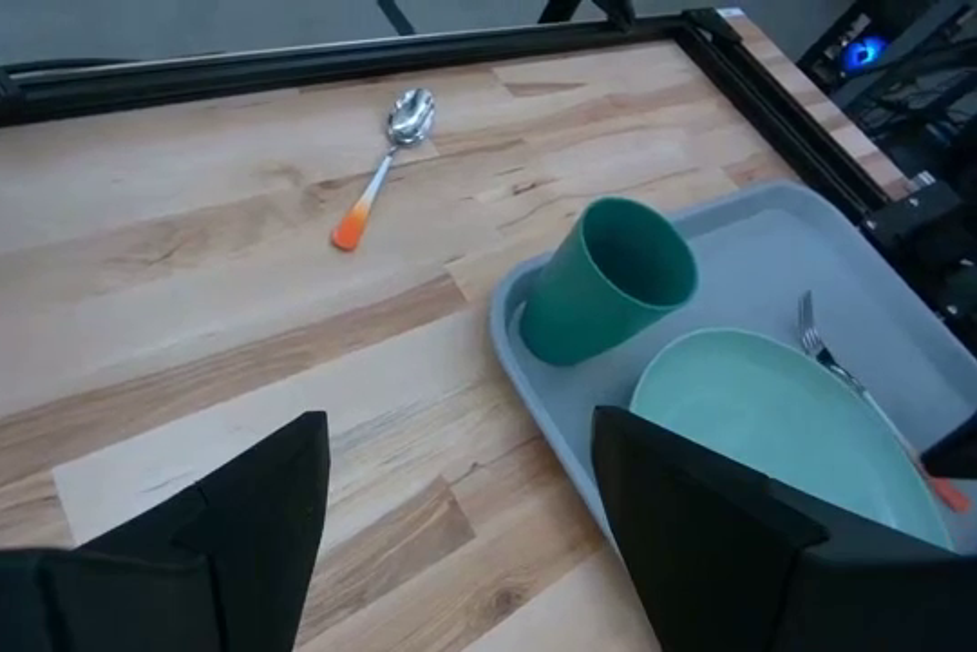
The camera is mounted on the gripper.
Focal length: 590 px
(1) Can I get the width of the cup at pixel (639, 281)? (in centimetres) Round it. Number only.
Solution: 7
(2) How far off is the spoon from whoever took this picture? (in centimetres) Round it. Number only.
Solution: 47
(3) Tell me the actual length of the cup at pixel (639, 281). (in centimetres) Round it. Number only.
Solution: 11
